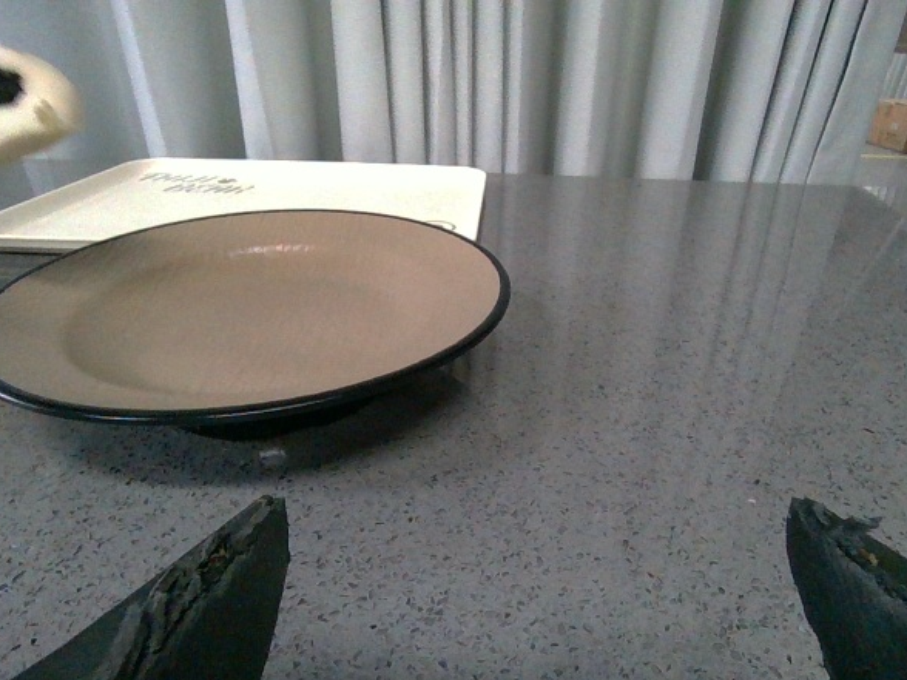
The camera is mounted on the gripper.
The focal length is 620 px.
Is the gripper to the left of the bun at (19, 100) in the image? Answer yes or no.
No.

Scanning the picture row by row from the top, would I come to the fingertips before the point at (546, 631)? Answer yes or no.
Yes.

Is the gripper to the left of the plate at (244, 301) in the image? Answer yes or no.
No.

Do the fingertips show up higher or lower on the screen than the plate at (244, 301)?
In the frame, the fingertips appear lower than the plate at (244, 301).

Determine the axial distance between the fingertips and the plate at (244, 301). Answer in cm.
22.6 centimetres or so.

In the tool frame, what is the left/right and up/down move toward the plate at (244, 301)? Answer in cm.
Shift 13.1 centimetres left and 5.8 centimetres down.

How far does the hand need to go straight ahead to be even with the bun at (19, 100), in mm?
It's 228 millimetres.

